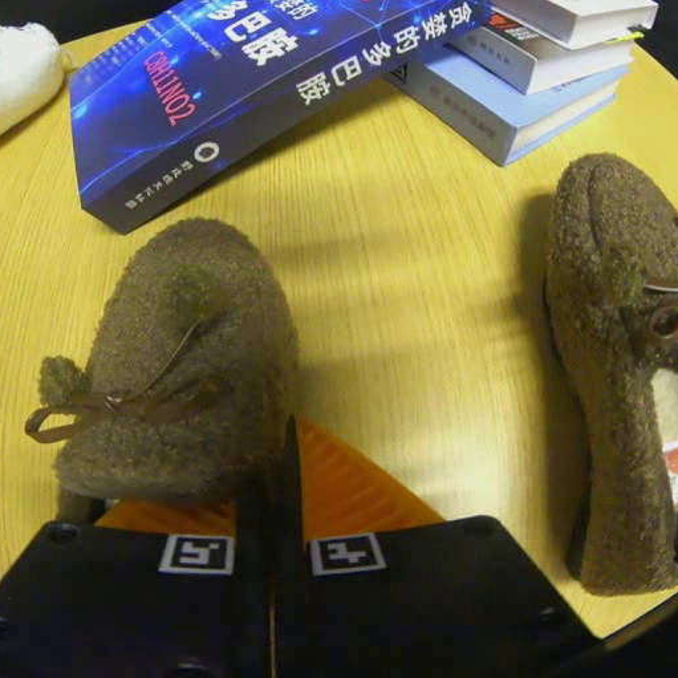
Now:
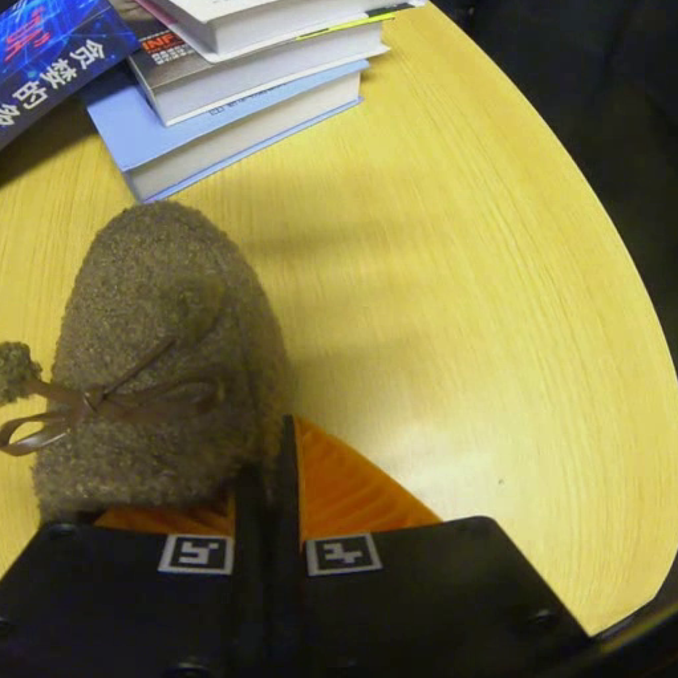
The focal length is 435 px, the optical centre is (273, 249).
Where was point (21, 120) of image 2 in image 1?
[387, 62]
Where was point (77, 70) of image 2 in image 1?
[447, 27]
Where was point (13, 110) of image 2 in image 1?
[387, 51]
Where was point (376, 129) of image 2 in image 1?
[632, 121]
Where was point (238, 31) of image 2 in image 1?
[584, 27]
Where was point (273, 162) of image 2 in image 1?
[582, 139]
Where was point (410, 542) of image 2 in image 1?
on the gripper
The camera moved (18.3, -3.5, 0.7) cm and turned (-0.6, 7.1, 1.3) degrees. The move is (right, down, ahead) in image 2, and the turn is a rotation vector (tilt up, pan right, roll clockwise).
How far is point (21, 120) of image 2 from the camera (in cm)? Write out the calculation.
In image 1: (387, 62)
Lens distortion: too large to triangulate
Depth ≈ 21.7 cm
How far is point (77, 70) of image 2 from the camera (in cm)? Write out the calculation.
In image 1: (447, 27)
Lens distortion: too large to triangulate
Depth ≈ 21.0 cm
